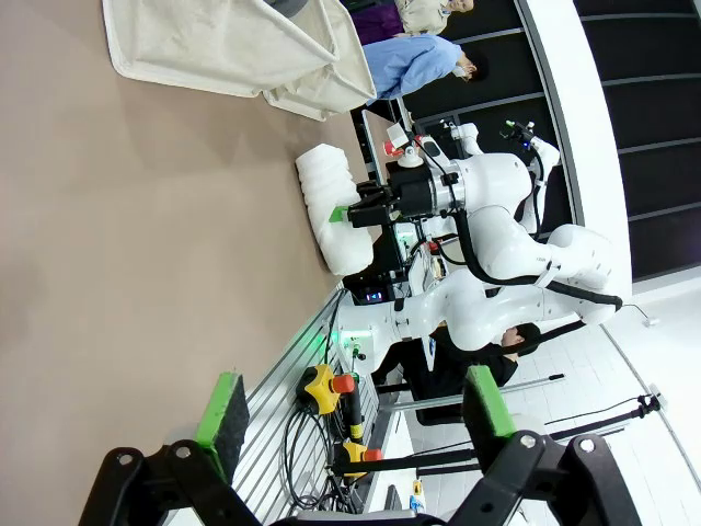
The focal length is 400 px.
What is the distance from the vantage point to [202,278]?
35.2 centimetres

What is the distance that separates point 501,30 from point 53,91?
4.977 metres

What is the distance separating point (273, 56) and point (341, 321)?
0.748 meters

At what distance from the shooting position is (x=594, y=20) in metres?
3.346

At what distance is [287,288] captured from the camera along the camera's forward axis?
512 millimetres

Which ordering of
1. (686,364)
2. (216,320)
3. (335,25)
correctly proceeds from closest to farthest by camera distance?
(216,320)
(335,25)
(686,364)

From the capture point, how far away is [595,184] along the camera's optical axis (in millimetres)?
3758

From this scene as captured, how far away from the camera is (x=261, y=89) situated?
0.490 meters

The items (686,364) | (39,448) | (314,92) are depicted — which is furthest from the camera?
(686,364)

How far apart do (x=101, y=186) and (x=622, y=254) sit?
4.854 meters

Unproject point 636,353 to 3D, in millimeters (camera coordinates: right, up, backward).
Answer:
(2683, -784, -2973)

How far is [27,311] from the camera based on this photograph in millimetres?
178

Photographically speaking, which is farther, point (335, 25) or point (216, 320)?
point (335, 25)

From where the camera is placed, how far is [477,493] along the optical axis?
78 mm

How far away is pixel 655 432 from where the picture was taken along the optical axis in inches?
80.36

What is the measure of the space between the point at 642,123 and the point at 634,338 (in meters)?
2.462

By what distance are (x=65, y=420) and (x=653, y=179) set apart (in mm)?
5215

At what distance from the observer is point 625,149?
362.9 cm

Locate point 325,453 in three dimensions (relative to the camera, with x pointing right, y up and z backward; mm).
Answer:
(-52, -399, -801)

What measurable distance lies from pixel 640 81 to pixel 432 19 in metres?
2.748

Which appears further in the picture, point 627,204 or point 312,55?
point 627,204

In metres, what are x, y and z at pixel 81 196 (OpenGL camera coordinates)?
(-0.189, 0.051, -0.233)

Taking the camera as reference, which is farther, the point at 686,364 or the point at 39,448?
the point at 686,364
